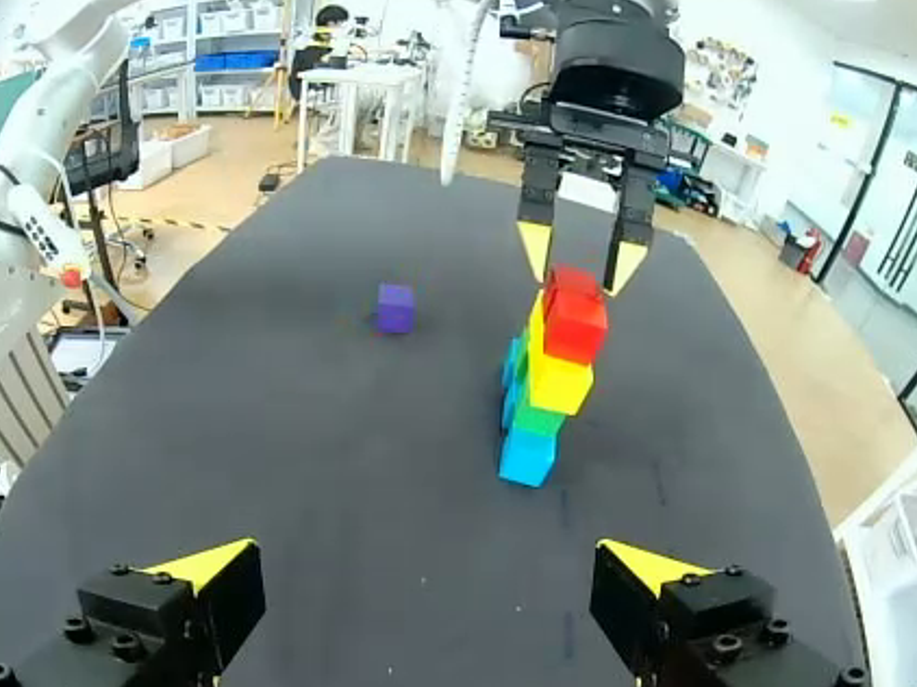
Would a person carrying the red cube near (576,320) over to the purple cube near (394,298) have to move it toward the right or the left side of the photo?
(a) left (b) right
a
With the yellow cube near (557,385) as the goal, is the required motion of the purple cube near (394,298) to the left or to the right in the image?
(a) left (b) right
b
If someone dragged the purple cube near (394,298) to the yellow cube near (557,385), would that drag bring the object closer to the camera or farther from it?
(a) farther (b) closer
b
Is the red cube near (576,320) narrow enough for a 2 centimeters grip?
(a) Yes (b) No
b
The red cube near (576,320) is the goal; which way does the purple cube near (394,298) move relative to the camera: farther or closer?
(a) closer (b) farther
a
